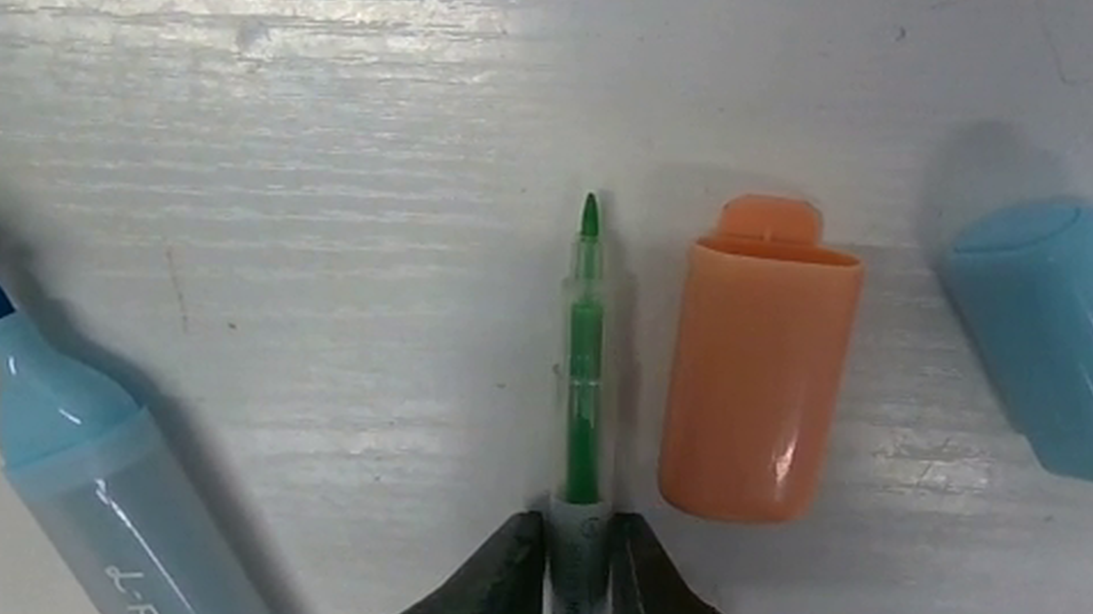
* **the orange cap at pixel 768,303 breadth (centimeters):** 2.3
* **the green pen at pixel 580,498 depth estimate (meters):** 0.140
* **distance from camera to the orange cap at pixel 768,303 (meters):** 0.117
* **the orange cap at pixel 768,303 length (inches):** 1.8
